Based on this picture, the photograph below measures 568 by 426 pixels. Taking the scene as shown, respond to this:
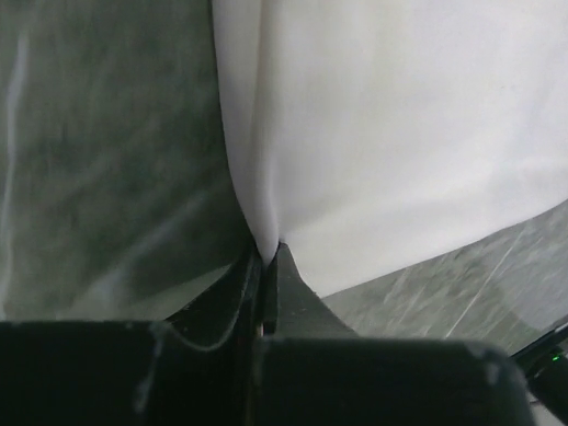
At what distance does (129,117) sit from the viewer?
0.105 meters

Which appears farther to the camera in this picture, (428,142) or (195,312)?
(428,142)

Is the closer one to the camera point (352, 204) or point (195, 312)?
point (195, 312)

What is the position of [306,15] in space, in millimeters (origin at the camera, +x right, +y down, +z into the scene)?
(6, -52, 111)

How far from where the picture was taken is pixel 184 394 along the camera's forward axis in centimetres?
4.8

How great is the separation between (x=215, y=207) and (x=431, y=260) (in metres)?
0.144

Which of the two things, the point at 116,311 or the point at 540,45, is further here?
the point at 540,45

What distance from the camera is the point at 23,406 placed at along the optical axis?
0.102 feet

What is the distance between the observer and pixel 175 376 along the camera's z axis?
0.044m

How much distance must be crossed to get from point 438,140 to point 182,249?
107mm

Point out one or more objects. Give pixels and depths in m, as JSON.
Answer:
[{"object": "t-shirt", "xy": [431, 99], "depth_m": 0.153}]

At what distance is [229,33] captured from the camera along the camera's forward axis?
0.104 m

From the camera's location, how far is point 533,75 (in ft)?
0.582

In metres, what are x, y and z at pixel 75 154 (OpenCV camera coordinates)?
(-0.050, -0.014, 0.103)

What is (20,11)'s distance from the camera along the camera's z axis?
82 mm

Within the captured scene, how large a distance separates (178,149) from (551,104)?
0.583 ft

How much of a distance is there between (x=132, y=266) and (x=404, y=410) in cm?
11.4

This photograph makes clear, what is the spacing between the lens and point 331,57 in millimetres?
122
